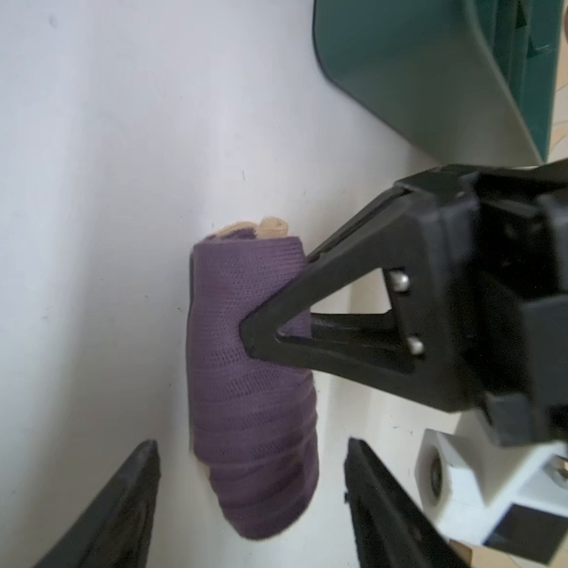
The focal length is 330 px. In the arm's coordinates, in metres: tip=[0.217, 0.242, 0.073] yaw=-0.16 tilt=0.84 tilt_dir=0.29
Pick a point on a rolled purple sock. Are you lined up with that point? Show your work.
Rolled purple sock: pixel (244, 424)
Where the gripper would land, going straight down: (141, 386)
Error right in the image ≈ 0.024 m
Error up in the image ≈ -0.010 m
Image right, in the arm's axes = (cos(yaw), sin(yaw)) = (cos(-0.16), sin(-0.16)) = (0.987, -0.159)
Image up, in the arm's axes = (-sin(yaw), cos(yaw)) = (0.159, 0.987)
Move = error right × image right + error up × image up = 0.024 × (0.987, -0.159) + (-0.010) × (0.159, 0.987) = (0.022, -0.014) m
Target = tip + move = (0.217, 0.242) + (0.022, -0.014) = (0.239, 0.228) m
Distance to move = √(0.022² + (-0.014)²) = 0.026 m
Lined up (within 0.02 m)? 0.026 ≥ 0.02, so no
